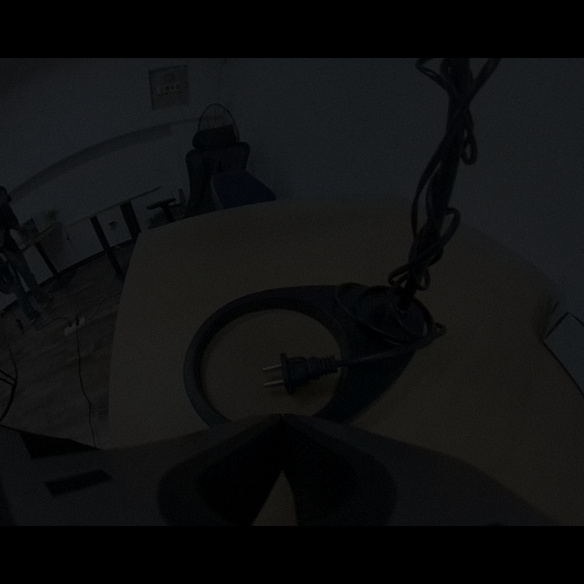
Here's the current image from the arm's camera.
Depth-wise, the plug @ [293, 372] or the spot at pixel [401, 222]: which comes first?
The plug @ [293, 372]
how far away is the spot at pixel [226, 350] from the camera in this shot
160 mm
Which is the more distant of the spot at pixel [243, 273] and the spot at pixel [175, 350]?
The spot at pixel [243, 273]
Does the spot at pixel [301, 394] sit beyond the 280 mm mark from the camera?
No
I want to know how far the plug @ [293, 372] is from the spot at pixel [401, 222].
489 mm
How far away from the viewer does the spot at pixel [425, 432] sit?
104 mm
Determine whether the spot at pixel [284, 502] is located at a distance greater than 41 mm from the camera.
Yes
